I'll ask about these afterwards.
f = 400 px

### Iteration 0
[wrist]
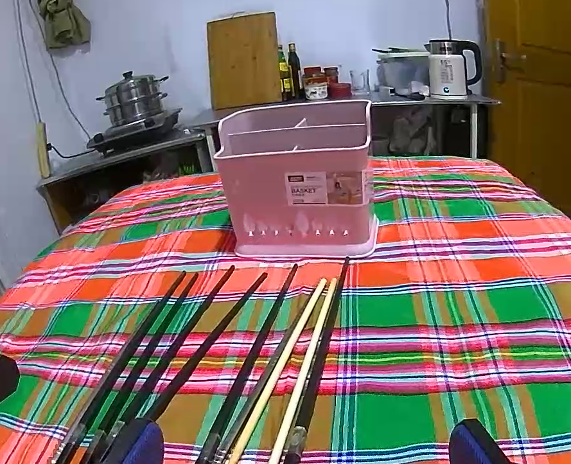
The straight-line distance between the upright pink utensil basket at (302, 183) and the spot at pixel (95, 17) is 188.1 centimetres.

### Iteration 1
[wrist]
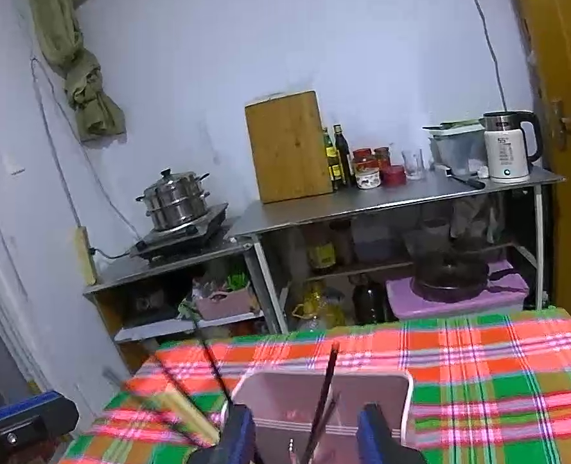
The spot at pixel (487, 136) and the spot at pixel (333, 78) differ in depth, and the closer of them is the spot at pixel (487, 136).
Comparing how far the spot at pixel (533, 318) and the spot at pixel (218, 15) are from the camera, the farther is the spot at pixel (218, 15).
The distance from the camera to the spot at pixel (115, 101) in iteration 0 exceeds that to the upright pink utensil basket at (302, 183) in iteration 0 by 111.0 centimetres.
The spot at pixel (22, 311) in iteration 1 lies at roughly 117.3 centimetres from the camera.
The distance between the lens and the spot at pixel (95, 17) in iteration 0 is 159.2 centimetres.
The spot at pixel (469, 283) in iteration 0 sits 30.8 centimetres from the camera.
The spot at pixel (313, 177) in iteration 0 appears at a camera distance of 35.9 centimetres.
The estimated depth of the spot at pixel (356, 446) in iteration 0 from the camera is 19.0 centimetres.
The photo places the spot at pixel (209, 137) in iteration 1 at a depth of 174.6 centimetres.
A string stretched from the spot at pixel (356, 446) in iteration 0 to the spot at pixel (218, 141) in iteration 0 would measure 141.7 centimetres.
